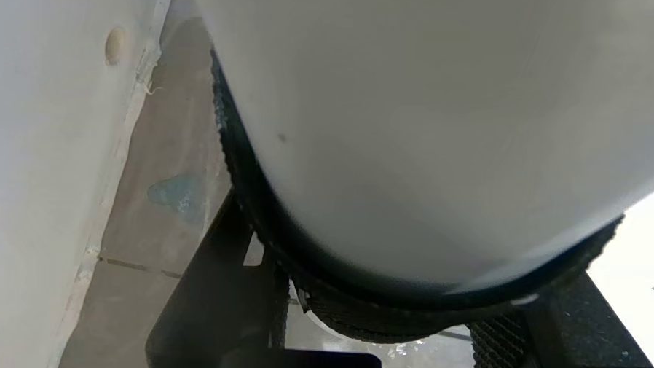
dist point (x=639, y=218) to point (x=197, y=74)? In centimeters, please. About 25.5 centimeters apart.
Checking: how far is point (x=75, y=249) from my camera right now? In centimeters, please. Close to 22.4 centimeters.
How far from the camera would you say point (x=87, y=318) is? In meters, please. 0.223 meters, roughly.
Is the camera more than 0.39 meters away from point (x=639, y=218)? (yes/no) no
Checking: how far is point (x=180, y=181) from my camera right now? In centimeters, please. Roughly 23.5 centimeters.
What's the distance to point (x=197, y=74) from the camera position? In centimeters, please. It's 24.6 centimeters away.
